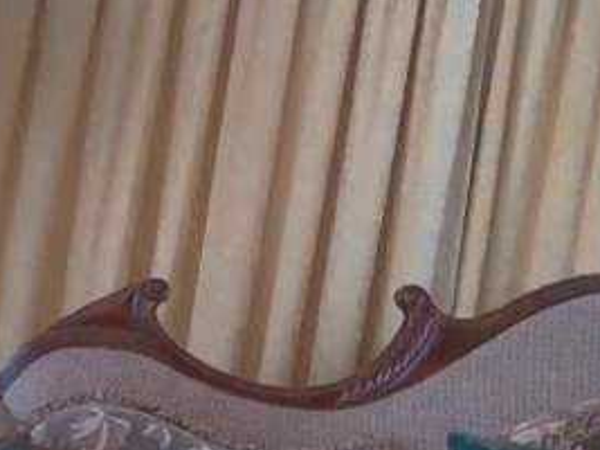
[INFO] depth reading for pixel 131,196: 2.38 m
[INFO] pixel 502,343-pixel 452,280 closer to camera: Pixel 502,343
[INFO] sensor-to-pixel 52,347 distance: 1.81 m
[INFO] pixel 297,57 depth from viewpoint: 2.46 m
